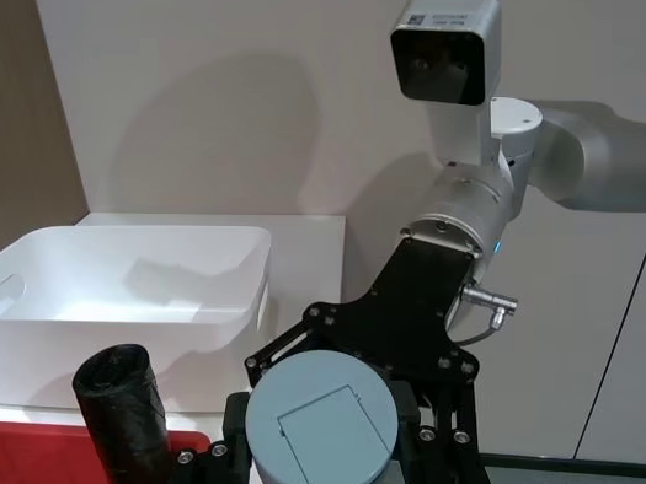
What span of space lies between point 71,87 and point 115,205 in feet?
0.710

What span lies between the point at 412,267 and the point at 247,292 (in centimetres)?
37.2

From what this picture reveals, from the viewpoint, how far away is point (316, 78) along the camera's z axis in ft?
2.518

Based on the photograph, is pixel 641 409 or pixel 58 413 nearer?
pixel 58 413

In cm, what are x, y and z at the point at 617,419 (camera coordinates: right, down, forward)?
(62.1, 37.6, 104.1)

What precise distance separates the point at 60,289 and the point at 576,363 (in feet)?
3.070

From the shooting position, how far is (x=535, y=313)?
93.4cm

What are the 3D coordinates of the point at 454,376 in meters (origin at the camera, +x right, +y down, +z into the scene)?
(0.058, 0.060, 0.217)

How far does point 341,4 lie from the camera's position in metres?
0.719

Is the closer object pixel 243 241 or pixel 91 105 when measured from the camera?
pixel 243 241

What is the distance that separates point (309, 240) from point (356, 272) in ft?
0.499

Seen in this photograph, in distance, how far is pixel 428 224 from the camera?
0.293m

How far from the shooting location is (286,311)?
2.045ft

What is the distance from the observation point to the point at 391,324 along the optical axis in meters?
0.242

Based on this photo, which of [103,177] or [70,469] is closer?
[70,469]

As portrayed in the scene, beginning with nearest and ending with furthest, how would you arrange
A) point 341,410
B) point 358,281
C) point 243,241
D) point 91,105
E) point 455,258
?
point 341,410, point 455,258, point 243,241, point 91,105, point 358,281

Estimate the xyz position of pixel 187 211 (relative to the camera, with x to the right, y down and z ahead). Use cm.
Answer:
(-25.0, -5.5, 88.7)

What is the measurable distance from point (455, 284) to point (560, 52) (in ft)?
2.061

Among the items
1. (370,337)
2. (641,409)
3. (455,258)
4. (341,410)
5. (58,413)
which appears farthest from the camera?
(641,409)

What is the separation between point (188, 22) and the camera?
0.742 metres

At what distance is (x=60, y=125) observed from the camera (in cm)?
81.4

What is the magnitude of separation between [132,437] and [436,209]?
0.744 ft

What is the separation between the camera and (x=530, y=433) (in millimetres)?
1069
